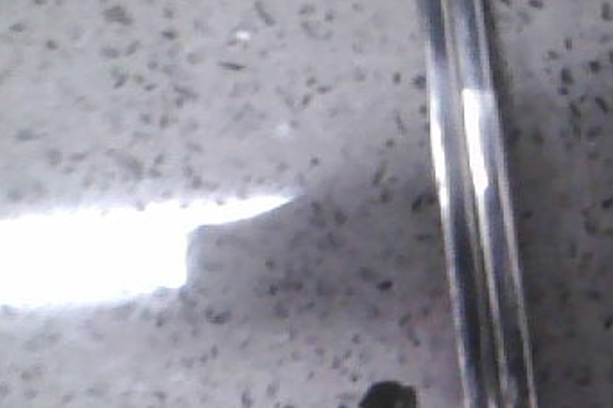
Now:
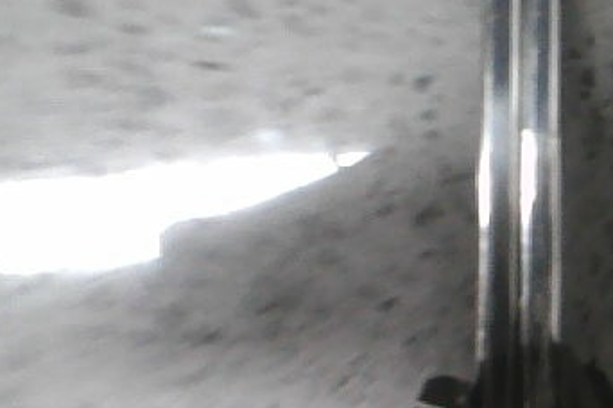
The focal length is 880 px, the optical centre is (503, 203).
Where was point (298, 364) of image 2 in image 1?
[301, 342]
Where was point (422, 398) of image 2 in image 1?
on the gripper
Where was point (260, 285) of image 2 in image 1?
[268, 267]
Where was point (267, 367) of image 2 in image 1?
[273, 346]
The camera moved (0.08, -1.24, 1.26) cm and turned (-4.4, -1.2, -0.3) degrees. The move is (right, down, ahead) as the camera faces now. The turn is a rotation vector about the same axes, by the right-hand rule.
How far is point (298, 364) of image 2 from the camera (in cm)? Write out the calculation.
Match in image 1: (301, 342)
Lens distortion: small
With the camera's turn undone = (301, 342) rotated by (4.4, 1.2, 0.3) degrees = (322, 272)
Parallax in y = 272 - 364 = -92 px
Pixels from centre = 272 - 203 = 69 px
Depth = (focal length * move down - pixels from centre * move ahead) / parallax = (880 * (-1.24) - 69 * 1.26) / (-92) = (-1091.2 - 86.94) / (-92) = -1178.14 / (-92) = 12.8 cm
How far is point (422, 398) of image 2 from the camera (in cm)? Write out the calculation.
Match in image 1: it moves with the camera, so can't triangulate
Depth by eye ≈ 10.7 cm
